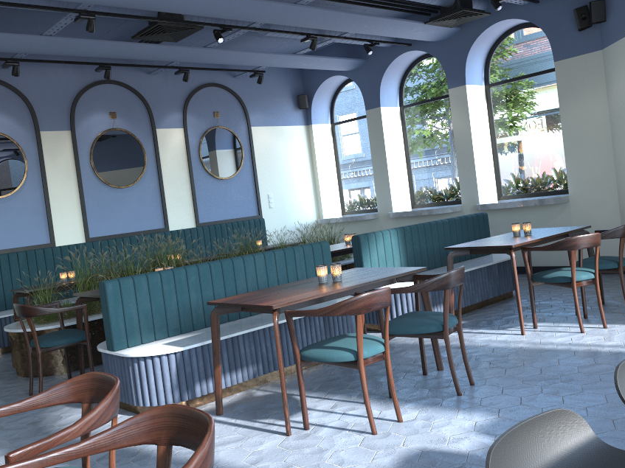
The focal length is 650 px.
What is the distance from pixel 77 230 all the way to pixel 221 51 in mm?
3086

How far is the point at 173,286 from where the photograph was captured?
4870 millimetres

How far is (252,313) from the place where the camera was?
17.6ft

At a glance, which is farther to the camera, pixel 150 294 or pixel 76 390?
pixel 150 294

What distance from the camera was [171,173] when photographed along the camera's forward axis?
9754 mm

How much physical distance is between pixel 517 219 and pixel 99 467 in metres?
6.77

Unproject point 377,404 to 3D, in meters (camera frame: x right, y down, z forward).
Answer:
(0.41, 1.08, 4.16)

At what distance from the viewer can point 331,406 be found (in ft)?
13.9

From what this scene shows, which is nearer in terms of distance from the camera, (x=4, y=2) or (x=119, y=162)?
(x=4, y=2)

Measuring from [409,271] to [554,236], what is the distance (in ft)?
6.75

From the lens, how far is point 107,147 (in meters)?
9.06

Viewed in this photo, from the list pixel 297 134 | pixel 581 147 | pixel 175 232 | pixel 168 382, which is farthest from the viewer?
pixel 297 134

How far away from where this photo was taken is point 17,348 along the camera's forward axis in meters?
6.12

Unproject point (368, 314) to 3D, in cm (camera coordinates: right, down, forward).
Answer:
(54, 78, 636)

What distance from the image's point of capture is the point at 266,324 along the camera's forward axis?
4.90 m

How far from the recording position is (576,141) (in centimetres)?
820

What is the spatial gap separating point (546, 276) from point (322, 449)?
2888 millimetres

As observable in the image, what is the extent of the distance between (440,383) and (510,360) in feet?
2.24

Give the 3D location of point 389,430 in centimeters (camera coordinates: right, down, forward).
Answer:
(43, 110, 370)

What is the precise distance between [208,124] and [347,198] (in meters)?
3.00

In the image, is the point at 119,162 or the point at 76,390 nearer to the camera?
the point at 76,390

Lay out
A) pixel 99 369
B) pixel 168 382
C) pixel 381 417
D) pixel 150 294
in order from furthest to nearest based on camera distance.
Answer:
pixel 99 369, pixel 150 294, pixel 168 382, pixel 381 417

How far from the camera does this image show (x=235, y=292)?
525 cm
